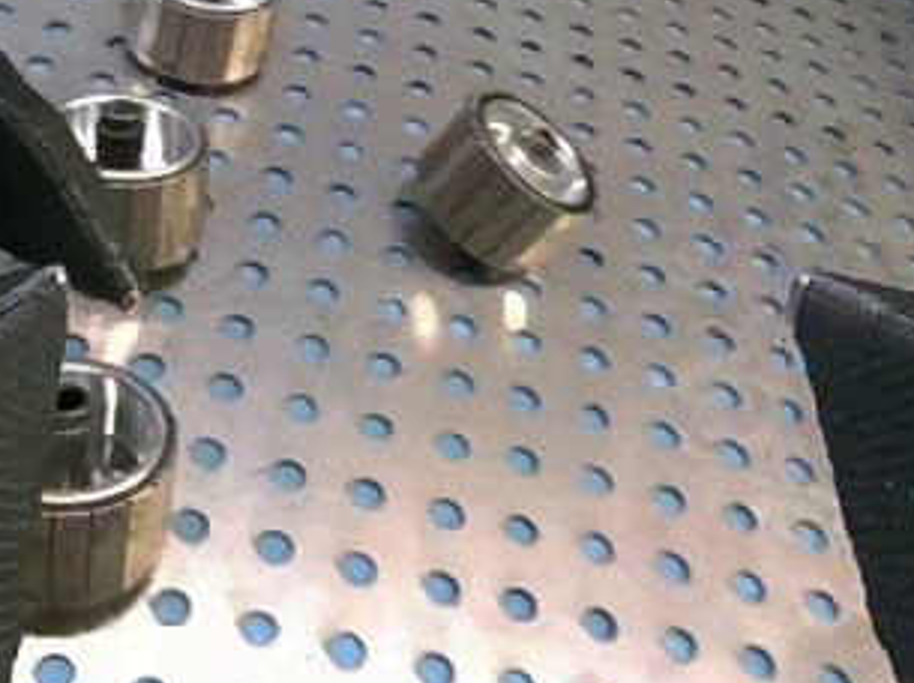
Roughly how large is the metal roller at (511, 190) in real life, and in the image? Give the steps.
Actual span ≈ 3.3 cm
Edge pixels: (446, 125), (556, 235)
Span in pixels = √((556 - 446)² + (235 - 125)²) = 156 px
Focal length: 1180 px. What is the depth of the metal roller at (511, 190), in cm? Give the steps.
Distance = focal length · actual span / span in pixels = 1180 · 3.3 / 156 = 25.0 cm
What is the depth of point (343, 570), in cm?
20.7
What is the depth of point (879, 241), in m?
0.305
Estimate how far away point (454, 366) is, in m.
0.243
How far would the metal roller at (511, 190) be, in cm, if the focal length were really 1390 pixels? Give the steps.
Distance = focal length · actual span / span in pixels = 1390 · 3.3 / 156 = 29.4 cm
